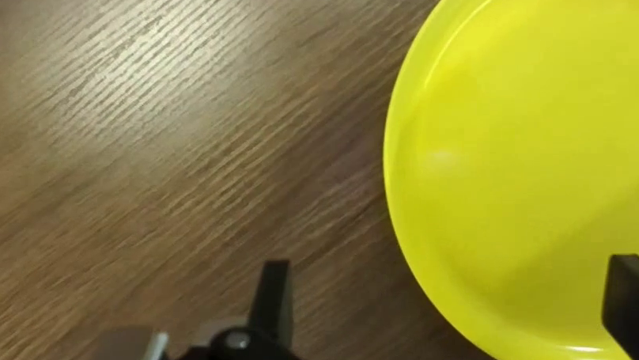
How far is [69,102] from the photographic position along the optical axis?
0.805 feet

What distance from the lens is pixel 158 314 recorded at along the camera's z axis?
0.251m

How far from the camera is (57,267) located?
251 mm

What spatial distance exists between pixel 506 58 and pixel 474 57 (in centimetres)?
1.3

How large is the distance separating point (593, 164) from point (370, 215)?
0.313 feet

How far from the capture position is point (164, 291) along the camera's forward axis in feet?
0.821

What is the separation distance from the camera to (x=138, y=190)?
24.7 centimetres

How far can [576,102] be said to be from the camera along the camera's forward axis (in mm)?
235

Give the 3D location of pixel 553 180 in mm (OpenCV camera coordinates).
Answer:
(98, 0, 238)

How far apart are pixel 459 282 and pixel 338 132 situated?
0.082 metres

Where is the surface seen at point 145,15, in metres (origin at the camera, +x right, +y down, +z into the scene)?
(-0.069, -0.066, 0.241)

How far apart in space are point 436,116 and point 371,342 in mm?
101

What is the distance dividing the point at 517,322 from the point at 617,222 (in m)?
0.060

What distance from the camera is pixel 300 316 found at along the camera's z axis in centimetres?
24.9

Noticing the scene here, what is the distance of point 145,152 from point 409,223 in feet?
0.371

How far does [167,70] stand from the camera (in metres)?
0.242

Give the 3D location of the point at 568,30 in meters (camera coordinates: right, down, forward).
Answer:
(0.100, -0.060, 0.232)

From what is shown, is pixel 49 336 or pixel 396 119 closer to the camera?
pixel 396 119

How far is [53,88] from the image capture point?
0.245 meters
